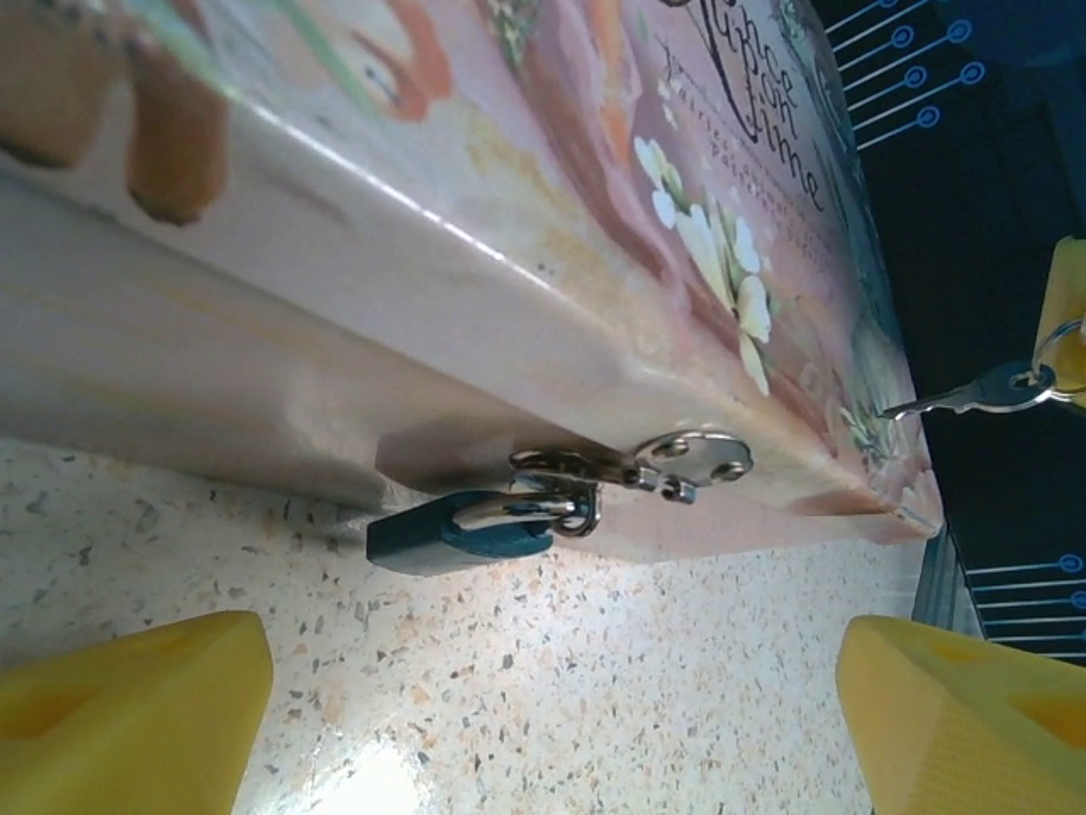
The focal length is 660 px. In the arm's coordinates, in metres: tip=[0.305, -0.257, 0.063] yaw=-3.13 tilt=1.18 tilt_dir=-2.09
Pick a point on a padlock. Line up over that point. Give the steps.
Padlock: pixel (455, 532)
Spot straight below the gripper: (336, 664)
Offset right in the picture ≈ -0.007 m (as if seen from straight overhead; perspective puts the point's pixel right of the landing spot)
Offset up in the picture ≈ 0.018 m
Picture right, in the arm's axes = (cos(yaw), sin(yaw)) = (cos(-3.13), sin(-3.13)) = (-1.000, -0.012)
Picture up, in the arm's axes = (-sin(yaw), cos(yaw)) = (0.012, -1.000)
Move = offset right × picture right + offset up × picture up = -0.007 × (-1.000, -0.012) + 0.018 × (0.012, -1.000) = (0.007, -0.018) m
New position = tip + move = (0.305, -0.257) + (0.007, -0.018) = (0.312, -0.275) m
Distance to move = √(0.007² + (-0.018)²) = 0.019 m
Lined up to begin with (within 0.02 m)? 0.019 < 0.02, so yes
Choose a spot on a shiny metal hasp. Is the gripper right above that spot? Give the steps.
Shiny metal hasp: pixel (654, 462)
Spot straight below the gripper: (336, 664)
Offset right in the picture ≈ -0.005 m (as if seen from straight overhead; perspective puts the point's pixel right of the landing spot)
Offset up in the picture ≈ 0.022 m
Picture right, in the arm's axes = (cos(yaw), sin(yaw)) = (cos(-3.13), sin(-3.13)) = (-1.000, -0.012)
Picture up, in the arm's axes = (-sin(yaw), cos(yaw)) = (0.012, -1.000)
Move = offset right × picture right + offset up × picture up = -0.005 × (-1.000, -0.012) + 0.022 × (0.012, -1.000) = (0.005, -0.022) m
New position = tip + move = (0.305, -0.257) + (0.005, -0.022) = (0.310, -0.279) m
Distance to move = √(0.005² + (-0.022)²) = 0.023 m
Lined up (within 0.02 m)? 0.023 ≥ 0.02, so no
